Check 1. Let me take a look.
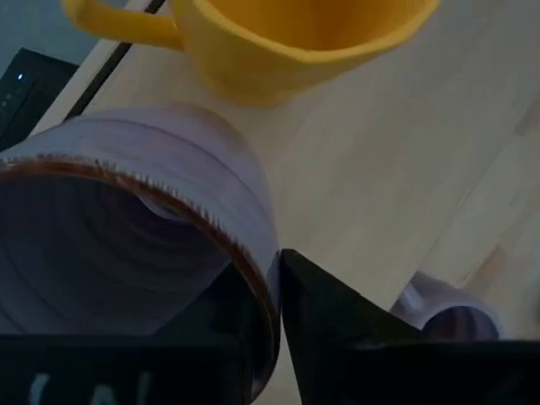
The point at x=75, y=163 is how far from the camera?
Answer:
The distance between the lens and the point at x=75, y=163 is 6.8 centimetres.
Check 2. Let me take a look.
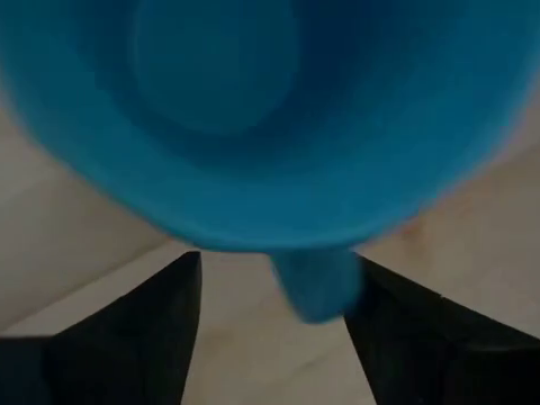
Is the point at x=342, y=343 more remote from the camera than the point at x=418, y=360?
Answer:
yes
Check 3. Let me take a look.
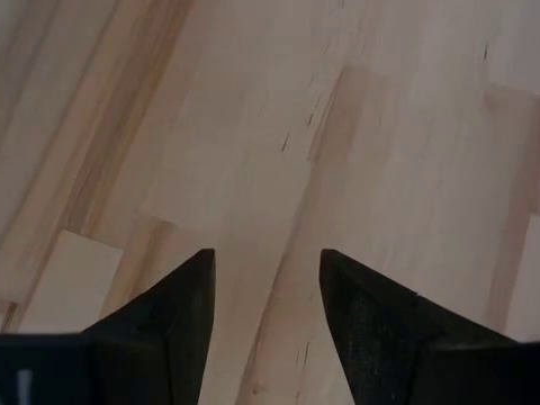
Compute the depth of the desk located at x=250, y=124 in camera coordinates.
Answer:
The desk located at x=250, y=124 sits 23.8 centimetres from the camera.
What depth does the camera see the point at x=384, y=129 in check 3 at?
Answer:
The distance from the camera to the point at x=384, y=129 in check 3 is 24.4 centimetres.
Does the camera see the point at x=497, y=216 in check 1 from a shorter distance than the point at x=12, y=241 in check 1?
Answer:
no
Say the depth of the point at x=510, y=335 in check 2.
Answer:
From where the picture was taken, the point at x=510, y=335 in check 2 is about 6.4 centimetres away.
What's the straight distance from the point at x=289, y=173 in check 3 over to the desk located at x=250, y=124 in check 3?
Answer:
The vector from the point at x=289, y=173 in check 3 to the desk located at x=250, y=124 in check 3 has a length of 4.1 centimetres.
